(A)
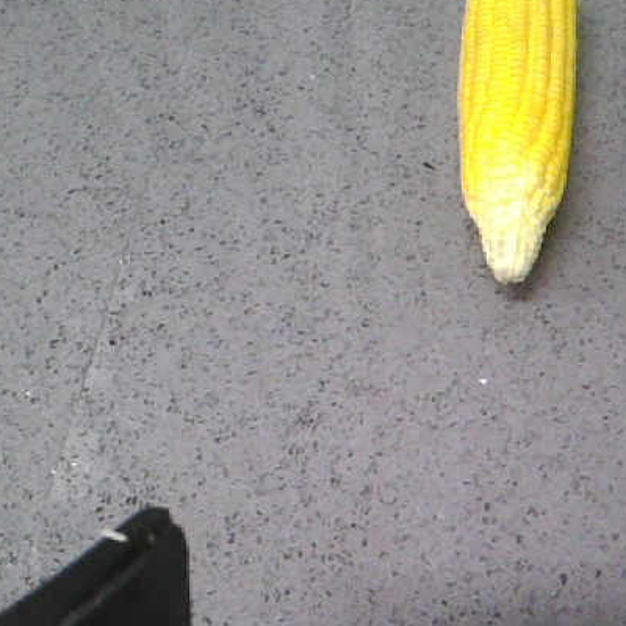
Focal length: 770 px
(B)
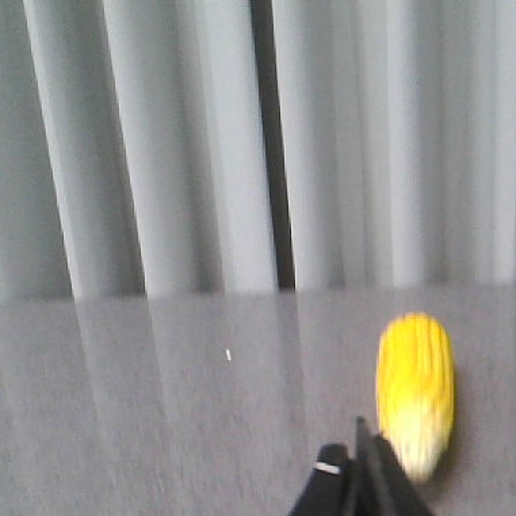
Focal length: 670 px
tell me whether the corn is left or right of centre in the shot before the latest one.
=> right
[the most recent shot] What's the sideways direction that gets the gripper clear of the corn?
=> left
